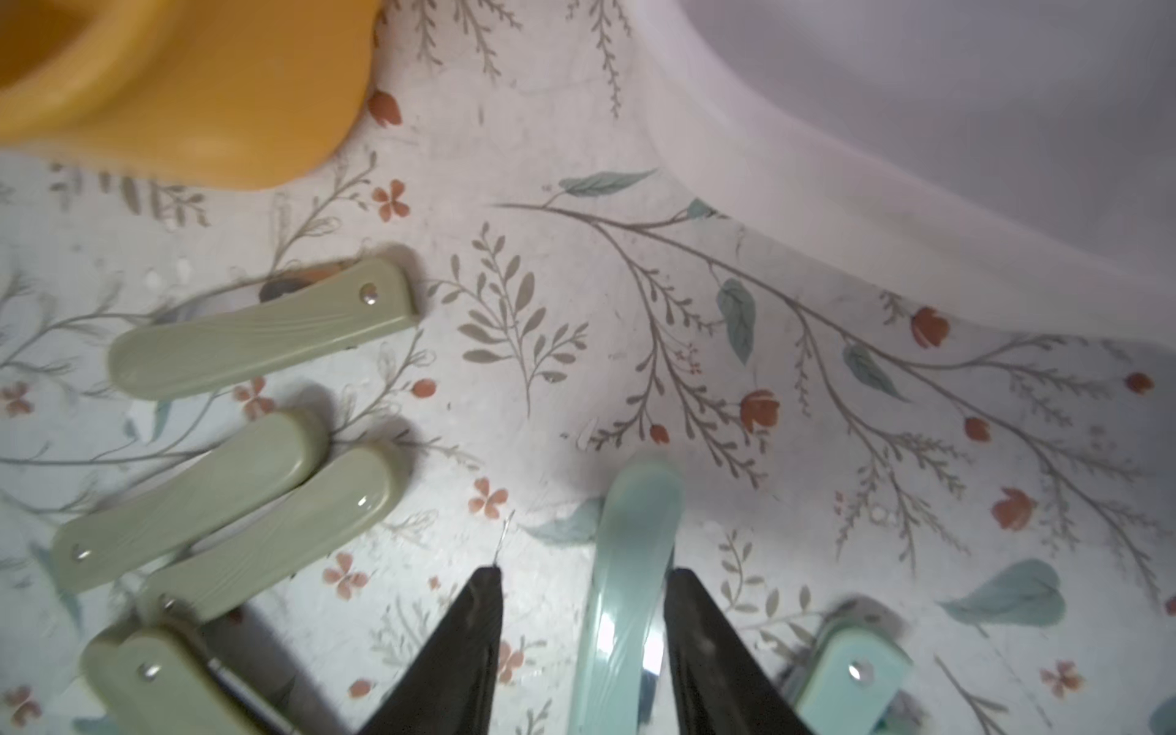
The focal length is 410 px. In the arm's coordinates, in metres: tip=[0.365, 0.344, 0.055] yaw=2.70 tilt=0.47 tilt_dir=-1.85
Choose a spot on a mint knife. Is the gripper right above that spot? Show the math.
Mint knife: pixel (630, 559)
Spot straight below the gripper: (593, 536)
Gap right in the picture ~ 0.012 m
Gap up in the picture ~ -0.006 m
Picture right, in the arm's axes = (cos(yaw), sin(yaw)) = (cos(2.70), sin(2.70)) = (-0.904, 0.427)
Picture up, in the arm's axes = (-sin(yaw), cos(yaw)) = (-0.427, -0.904)
Move = gap right * picture right + gap up * picture up = 0.012 * (-0.904, 0.427) + (-0.006) * (-0.427, -0.904) = (-0.008, 0.011) m
New position = tip + move = (0.365, 0.344) + (-0.008, 0.011) = (0.357, 0.355) m
Length of the move = sqrt((-0.008)**2 + 0.011**2) = 0.014 m
Lined up (within 0.02 m)? 0.014 < 0.02, so yes
